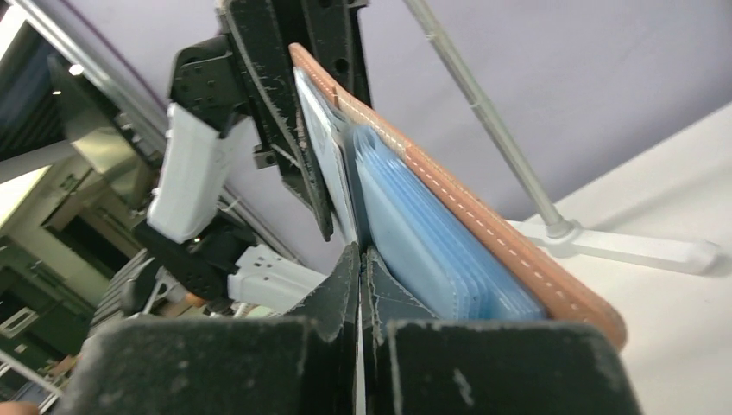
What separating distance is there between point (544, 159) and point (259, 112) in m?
0.578

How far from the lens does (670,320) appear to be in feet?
1.242

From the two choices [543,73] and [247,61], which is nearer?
[247,61]

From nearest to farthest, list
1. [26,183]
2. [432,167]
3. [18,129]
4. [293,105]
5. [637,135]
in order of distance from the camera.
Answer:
[432,167] → [293,105] → [637,135] → [18,129] → [26,183]

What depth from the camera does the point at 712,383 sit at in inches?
12.59

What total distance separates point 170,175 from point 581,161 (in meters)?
0.638

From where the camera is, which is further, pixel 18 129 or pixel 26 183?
pixel 26 183

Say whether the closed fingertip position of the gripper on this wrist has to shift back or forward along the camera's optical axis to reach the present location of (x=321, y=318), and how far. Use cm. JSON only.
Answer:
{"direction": "back", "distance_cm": 7.2}

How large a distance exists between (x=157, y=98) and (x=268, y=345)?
789 mm

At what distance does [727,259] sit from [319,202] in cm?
45.8

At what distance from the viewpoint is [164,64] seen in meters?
0.661

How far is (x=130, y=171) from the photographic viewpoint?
633 millimetres

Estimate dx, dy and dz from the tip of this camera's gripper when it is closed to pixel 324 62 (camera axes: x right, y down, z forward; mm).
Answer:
(-18, -89, 35)

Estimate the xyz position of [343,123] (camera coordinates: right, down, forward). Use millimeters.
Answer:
(-6, -27, 119)

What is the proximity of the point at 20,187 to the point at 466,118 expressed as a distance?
5324 mm

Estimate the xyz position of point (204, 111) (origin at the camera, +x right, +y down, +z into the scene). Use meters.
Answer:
(-0.137, -0.083, 0.318)

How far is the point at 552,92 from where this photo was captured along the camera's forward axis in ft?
1.981

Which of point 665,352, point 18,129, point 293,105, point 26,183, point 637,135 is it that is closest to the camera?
point 293,105

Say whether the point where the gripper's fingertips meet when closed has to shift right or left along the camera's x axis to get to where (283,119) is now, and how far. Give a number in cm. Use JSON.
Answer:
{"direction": "left", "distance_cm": 3.7}

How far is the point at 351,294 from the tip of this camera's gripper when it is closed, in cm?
5.7

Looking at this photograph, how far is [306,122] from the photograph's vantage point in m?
0.173

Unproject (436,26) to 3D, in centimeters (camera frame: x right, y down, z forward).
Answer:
(8.6, -21.8, 44.4)

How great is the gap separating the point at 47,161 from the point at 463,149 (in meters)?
4.825

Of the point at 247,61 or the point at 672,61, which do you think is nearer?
the point at 247,61

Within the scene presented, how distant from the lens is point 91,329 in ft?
2.446

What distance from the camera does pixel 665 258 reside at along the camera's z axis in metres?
0.410

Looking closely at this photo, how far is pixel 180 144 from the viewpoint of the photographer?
347 millimetres
